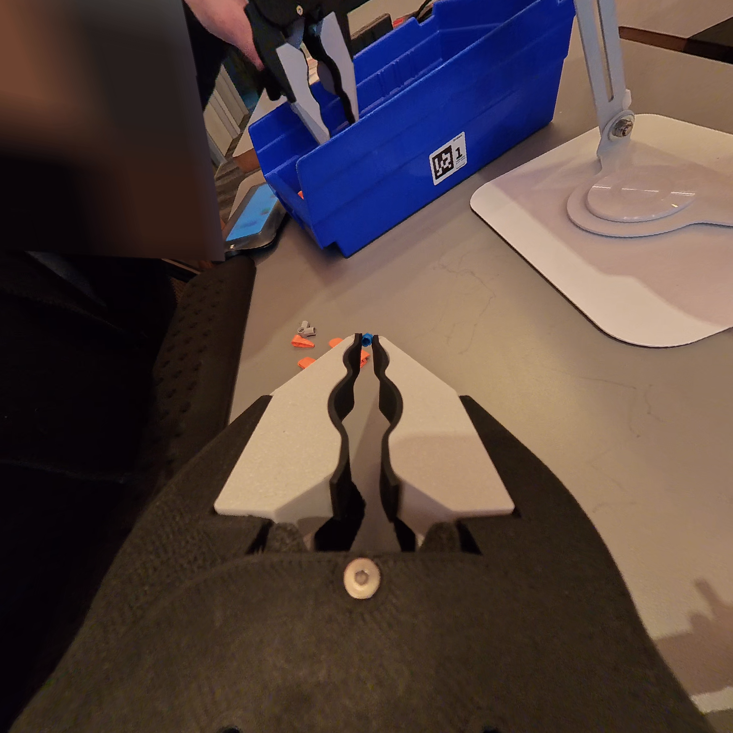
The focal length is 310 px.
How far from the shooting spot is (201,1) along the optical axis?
0.292 m

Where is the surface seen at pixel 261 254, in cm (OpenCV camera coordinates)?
(-13.8, -14.8, 40.5)

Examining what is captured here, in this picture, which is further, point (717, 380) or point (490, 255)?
point (490, 255)

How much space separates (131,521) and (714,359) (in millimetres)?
358

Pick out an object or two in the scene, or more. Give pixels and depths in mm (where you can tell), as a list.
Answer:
- dark chair (190, 357): 293 mm
- grey table (476, 396)
- grey connector (306, 328): 276 mm
- small blue pin (366, 338)
- blue bin (396, 170): 281 mm

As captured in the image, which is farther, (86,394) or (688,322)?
(86,394)

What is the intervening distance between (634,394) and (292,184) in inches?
17.49

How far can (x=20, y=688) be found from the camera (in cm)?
17.8

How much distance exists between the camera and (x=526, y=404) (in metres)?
0.178

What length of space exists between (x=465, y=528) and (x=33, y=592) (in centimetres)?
27.2

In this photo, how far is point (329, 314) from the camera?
0.287 m

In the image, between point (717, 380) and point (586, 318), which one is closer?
point (717, 380)

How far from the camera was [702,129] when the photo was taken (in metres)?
0.237

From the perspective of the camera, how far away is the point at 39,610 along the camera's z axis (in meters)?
0.188

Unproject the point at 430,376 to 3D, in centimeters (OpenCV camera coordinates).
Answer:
(2.1, 0.4, 10.3)

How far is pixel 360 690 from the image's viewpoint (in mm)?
39

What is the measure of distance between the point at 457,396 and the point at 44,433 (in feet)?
0.819

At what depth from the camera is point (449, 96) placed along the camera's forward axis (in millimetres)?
256
